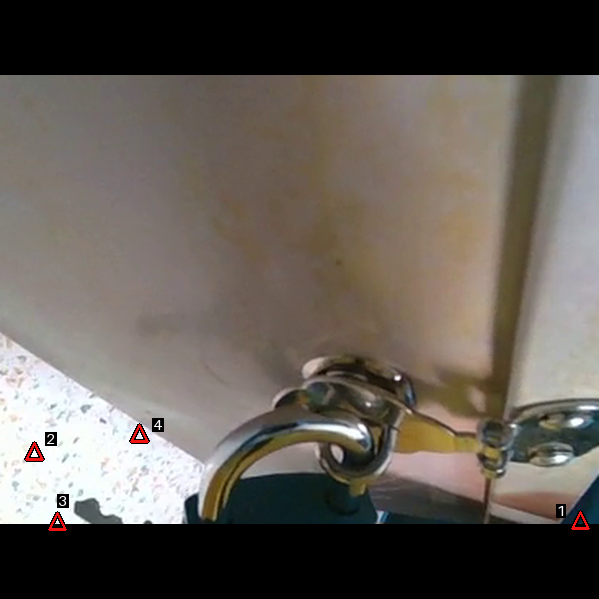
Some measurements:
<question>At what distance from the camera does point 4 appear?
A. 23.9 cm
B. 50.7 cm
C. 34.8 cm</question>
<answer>A</answer>
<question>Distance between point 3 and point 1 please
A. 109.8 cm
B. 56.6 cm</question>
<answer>B</answer>
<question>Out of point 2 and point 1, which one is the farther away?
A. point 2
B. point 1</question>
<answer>B</answer>
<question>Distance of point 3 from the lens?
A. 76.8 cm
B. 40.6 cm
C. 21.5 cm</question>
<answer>C</answer>
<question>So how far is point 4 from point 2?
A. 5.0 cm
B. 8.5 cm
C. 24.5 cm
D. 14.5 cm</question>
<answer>A</answer>
